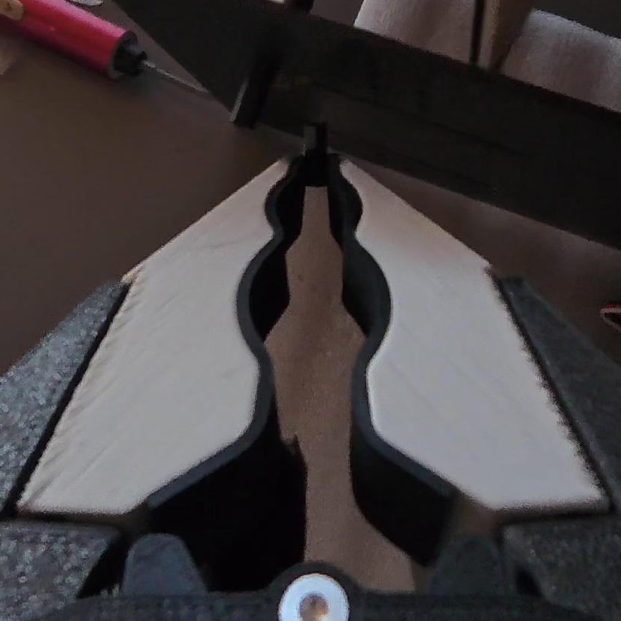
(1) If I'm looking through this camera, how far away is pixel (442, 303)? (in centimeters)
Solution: 9.1 cm.
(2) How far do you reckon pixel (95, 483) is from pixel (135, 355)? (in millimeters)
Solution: 19 mm.
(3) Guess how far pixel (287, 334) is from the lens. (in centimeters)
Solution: 21.8 cm.
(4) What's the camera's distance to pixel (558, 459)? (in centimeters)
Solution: 7.1 cm.
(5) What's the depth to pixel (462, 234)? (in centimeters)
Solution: 22.3 cm.
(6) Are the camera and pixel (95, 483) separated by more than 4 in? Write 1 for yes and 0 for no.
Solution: 0
